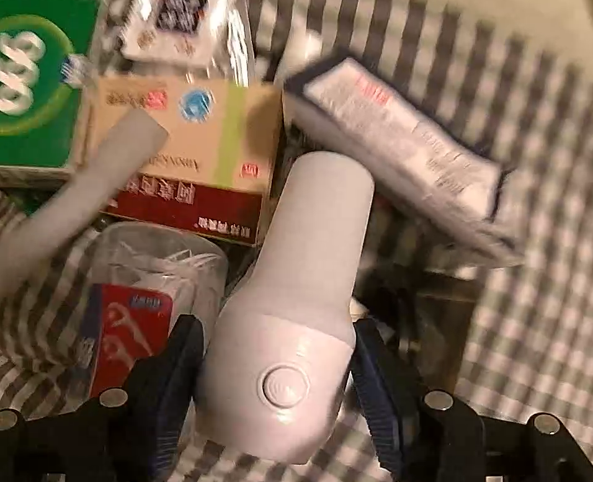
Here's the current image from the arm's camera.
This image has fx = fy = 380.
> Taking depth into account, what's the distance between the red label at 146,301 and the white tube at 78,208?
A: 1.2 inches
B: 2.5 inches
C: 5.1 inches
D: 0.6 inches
B
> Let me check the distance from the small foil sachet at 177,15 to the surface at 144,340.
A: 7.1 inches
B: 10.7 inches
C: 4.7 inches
A
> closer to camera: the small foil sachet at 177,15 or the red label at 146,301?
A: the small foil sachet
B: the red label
B
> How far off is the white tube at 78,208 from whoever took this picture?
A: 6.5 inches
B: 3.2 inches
A
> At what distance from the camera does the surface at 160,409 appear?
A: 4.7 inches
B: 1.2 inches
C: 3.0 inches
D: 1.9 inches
C
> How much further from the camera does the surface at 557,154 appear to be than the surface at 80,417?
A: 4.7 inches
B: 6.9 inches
A
